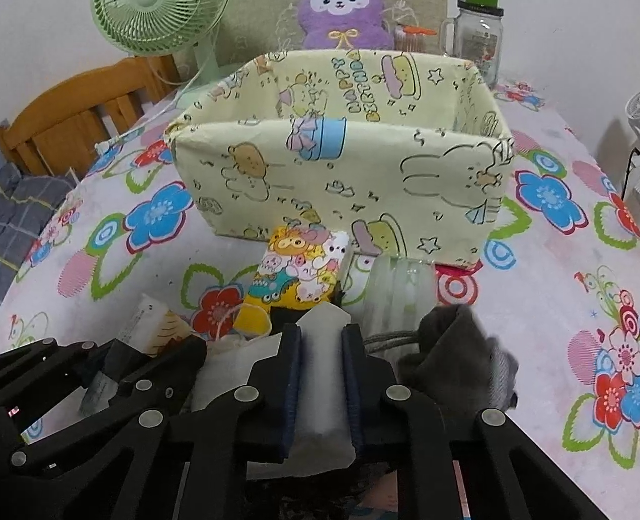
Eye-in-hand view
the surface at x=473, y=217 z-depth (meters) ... 0.15
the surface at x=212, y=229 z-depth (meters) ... 0.23
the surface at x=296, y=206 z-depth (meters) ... 0.18
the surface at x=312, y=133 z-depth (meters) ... 0.14
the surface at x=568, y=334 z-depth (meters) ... 0.15
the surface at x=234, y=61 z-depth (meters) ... 0.52
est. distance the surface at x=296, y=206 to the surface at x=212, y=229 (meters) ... 0.08
